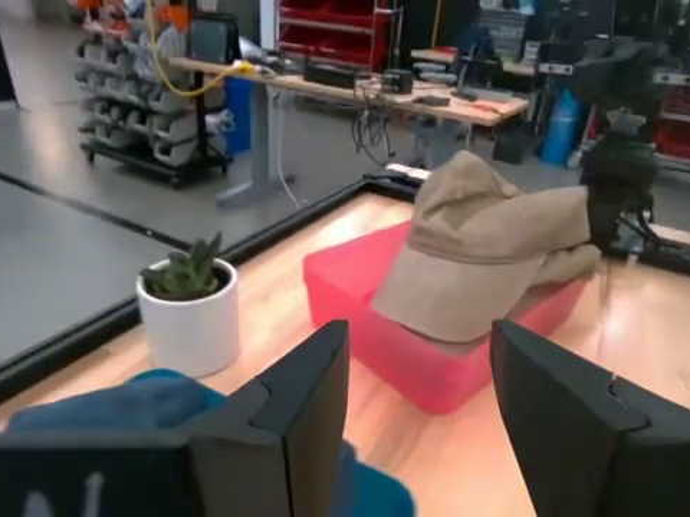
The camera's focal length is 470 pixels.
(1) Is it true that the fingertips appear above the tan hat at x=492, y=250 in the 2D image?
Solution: no
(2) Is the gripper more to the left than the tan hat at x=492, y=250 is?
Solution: yes
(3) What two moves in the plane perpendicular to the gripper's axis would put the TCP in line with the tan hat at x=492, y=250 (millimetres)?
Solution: right by 88, down by 75
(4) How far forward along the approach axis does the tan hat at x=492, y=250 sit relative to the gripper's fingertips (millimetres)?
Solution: 295
